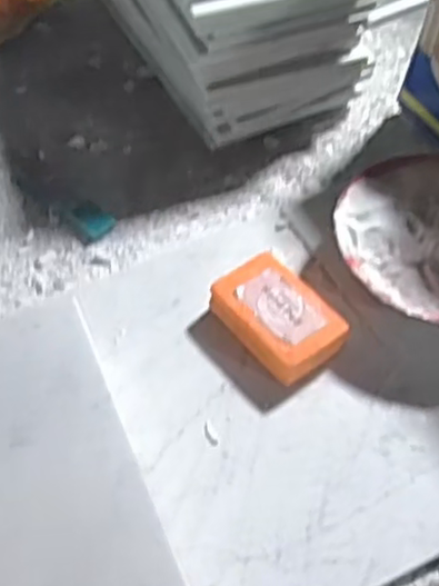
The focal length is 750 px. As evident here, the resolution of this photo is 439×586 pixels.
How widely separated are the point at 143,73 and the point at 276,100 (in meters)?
0.167

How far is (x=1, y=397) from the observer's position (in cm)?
47.3

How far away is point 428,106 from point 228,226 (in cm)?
21.7

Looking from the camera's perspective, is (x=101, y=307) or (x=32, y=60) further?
(x=32, y=60)

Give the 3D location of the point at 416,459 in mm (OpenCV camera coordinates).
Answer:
(133, 114, 521)

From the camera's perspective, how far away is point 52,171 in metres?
0.692

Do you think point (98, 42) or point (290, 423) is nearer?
point (290, 423)

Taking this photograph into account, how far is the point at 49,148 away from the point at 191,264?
0.197 metres

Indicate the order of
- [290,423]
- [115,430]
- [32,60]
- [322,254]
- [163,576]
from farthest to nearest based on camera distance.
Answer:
[32,60] → [322,254] → [290,423] → [115,430] → [163,576]

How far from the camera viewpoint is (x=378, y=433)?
0.535m

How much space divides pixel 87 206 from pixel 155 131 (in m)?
0.113

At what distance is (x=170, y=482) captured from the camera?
1.645 feet

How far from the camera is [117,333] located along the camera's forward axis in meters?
0.572

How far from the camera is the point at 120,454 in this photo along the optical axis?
0.454 meters

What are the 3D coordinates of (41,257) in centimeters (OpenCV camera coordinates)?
(-15.3, -3.1, 63.4)

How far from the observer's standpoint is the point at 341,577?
47.5 cm

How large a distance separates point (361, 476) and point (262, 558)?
0.090 meters

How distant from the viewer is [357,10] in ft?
2.150

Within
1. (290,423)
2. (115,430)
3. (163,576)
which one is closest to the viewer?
(163,576)

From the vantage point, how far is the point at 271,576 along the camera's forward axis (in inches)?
18.68

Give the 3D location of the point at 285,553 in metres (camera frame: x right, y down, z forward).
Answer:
(0.042, 0.169, 0.484)

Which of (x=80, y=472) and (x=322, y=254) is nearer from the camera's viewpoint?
(x=80, y=472)

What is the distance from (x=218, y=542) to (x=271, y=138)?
0.403m
